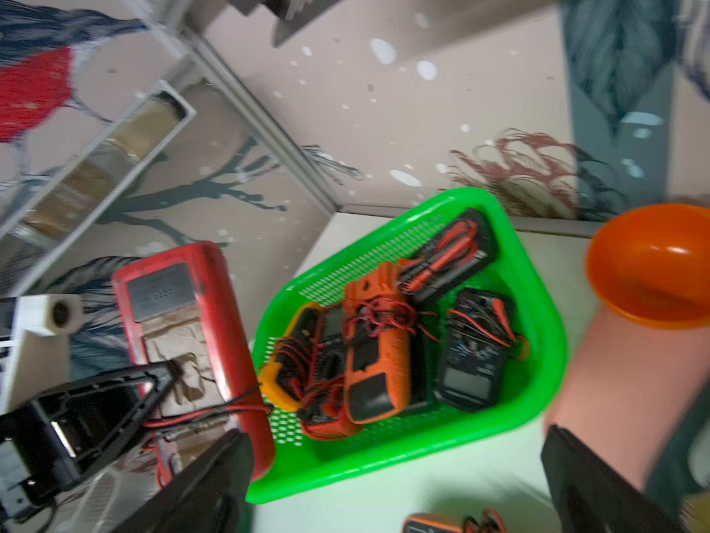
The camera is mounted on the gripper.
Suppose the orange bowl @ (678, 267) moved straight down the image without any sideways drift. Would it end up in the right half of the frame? yes
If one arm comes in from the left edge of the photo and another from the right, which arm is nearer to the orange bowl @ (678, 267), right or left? right
